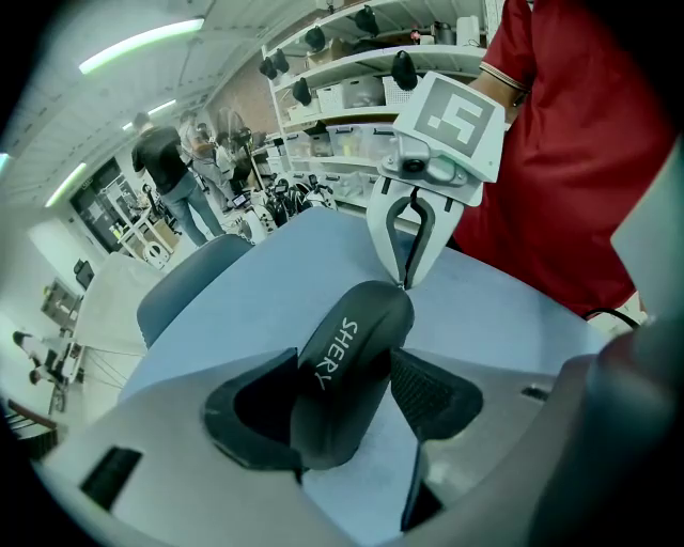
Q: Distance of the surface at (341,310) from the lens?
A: about 11.9 centimetres
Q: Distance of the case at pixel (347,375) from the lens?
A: about 9.8 centimetres
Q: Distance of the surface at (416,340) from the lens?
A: about 15.5 centimetres
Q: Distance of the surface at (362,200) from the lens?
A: about 164.9 centimetres
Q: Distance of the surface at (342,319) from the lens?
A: about 11.4 centimetres
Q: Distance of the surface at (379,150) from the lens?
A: about 113.9 centimetres
